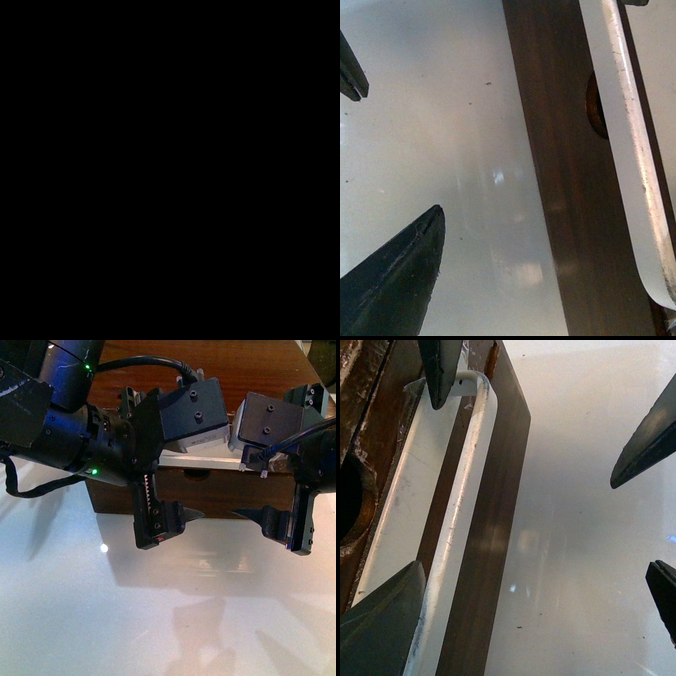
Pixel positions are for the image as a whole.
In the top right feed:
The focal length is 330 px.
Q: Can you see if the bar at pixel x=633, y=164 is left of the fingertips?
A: No
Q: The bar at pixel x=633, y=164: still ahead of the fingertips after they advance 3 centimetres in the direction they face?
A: No
